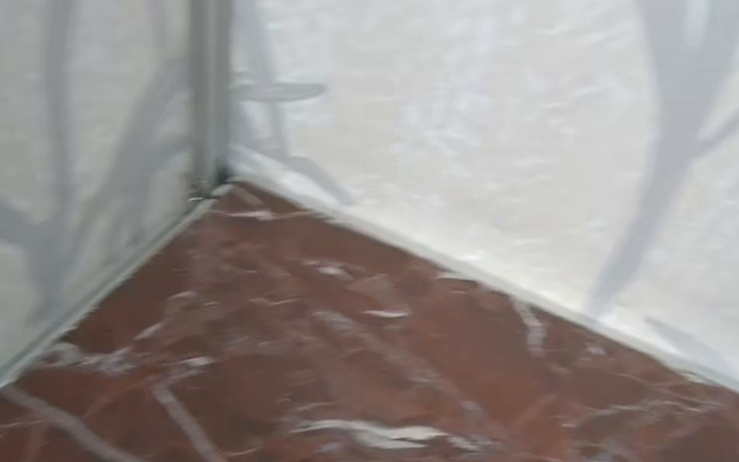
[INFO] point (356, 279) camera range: 0.48 m.
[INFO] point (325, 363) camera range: 0.40 m.
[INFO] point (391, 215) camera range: 0.55 m.
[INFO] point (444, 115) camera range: 0.50 m.
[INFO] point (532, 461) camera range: 0.37 m.
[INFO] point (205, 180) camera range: 0.58 m.
